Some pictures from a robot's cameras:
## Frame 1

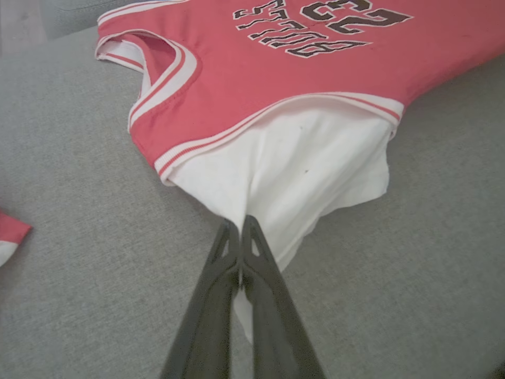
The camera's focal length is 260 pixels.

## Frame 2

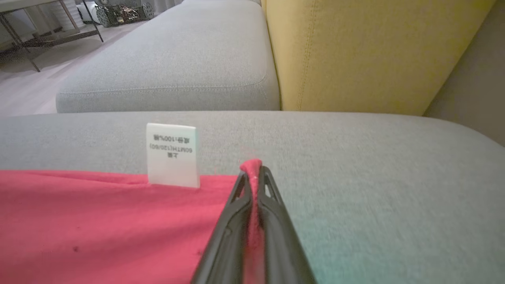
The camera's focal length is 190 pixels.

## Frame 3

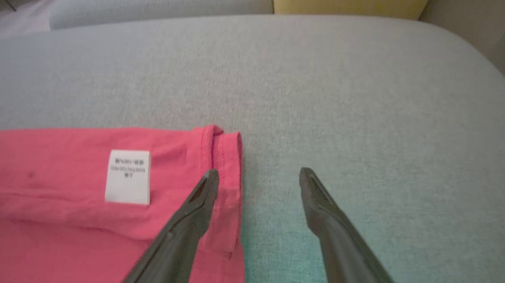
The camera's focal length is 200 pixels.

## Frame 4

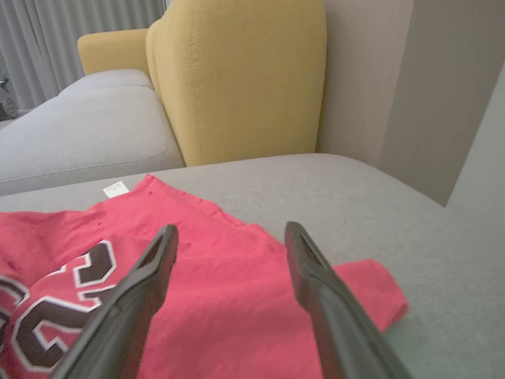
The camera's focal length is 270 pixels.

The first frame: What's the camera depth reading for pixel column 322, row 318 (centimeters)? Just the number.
15.0

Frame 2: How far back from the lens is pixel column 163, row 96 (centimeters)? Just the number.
42.7

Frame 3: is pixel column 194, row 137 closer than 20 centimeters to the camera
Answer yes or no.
Yes.

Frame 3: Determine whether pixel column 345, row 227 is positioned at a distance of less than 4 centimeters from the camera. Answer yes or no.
No.

